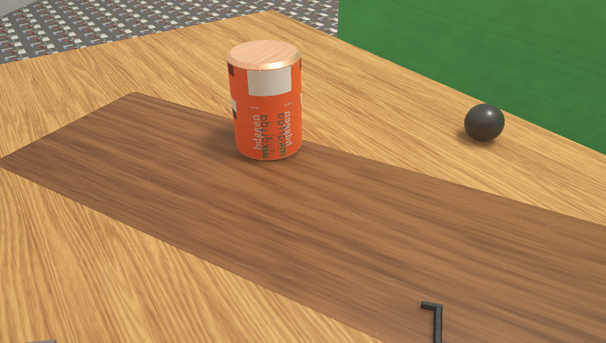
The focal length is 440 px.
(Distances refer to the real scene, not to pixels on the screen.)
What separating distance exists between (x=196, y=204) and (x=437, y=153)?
262 mm

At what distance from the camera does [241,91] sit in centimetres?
43.1

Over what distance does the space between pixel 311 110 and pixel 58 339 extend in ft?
1.232

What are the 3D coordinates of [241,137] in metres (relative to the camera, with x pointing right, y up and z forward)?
(-0.064, 0.036, 0.466)

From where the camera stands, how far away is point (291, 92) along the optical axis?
43.8cm

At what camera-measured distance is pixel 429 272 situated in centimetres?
34.8

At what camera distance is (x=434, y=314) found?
1.029 feet

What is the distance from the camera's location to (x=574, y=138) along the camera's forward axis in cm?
69.6

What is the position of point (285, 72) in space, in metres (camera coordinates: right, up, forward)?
(-0.017, 0.094, 0.420)

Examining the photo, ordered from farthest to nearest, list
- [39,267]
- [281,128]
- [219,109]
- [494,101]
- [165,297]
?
[494,101]
[219,109]
[281,128]
[39,267]
[165,297]

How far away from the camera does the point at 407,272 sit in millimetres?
349

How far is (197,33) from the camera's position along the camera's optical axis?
0.818m

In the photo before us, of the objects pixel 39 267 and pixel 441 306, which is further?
pixel 39 267

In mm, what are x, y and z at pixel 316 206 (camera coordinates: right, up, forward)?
(13, -33, 414)

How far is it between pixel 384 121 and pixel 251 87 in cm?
19.5

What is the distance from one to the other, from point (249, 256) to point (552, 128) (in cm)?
59.1

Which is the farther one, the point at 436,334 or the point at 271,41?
the point at 271,41

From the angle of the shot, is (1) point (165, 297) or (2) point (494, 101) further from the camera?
(2) point (494, 101)

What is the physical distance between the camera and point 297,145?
1.581 feet

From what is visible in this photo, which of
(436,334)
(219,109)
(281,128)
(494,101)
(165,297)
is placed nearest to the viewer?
(436,334)

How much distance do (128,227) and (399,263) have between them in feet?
0.776

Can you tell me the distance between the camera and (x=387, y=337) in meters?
0.302

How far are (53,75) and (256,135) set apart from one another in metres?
0.408
